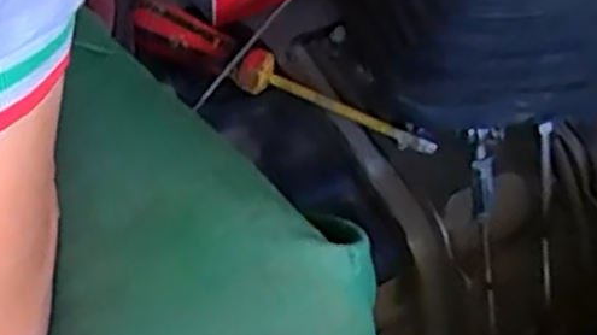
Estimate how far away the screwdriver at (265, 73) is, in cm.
54.7
